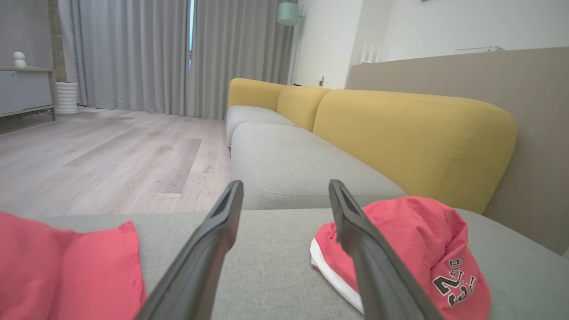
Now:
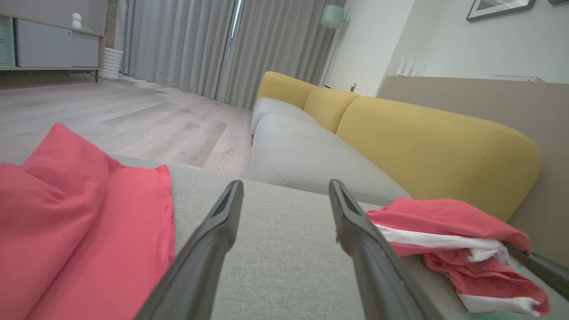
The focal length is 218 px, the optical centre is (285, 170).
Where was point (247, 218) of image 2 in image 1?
[233, 270]
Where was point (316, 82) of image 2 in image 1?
[284, 82]
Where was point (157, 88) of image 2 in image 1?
[121, 114]
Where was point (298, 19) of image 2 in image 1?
[254, 21]
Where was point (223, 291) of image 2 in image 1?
out of view
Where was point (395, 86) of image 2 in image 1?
[362, 75]
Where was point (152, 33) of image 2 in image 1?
[105, 58]
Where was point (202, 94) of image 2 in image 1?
[170, 112]
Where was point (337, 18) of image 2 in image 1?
[293, 15]
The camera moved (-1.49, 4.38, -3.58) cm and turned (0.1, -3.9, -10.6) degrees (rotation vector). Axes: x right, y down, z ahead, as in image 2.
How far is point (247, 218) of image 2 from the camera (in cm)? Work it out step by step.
Same point in image 1: (233, 270)
Lens distortion: small
Corrected for the turn = (233, 270) rotated by (-0.1, 3.9, 10.6) degrees = (231, 259)
Parallax in y = 259 - 218 = 41 px
Pixels from centre = 259 - 170 = 89 px
Depth = (focal length · move down - pixels from centre · move ahead) / parallax = (218 · 4.38 - 89 · (-3.58)) / 41 = (954.84 - (-318.62)) / 41 = 1273.46 / 41 = 31.1 cm
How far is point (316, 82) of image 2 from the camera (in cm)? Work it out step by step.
Same point in image 1: (284, 82)
Lens distortion: small
Corrected for the turn = (284, 82) rotated by (-0.1, 3.9, 10.6) degrees = (315, 85)
Parallax in y = 85 - 82 = 3 px, too small to triangulate
Estimated depth ≈ 357.2 cm
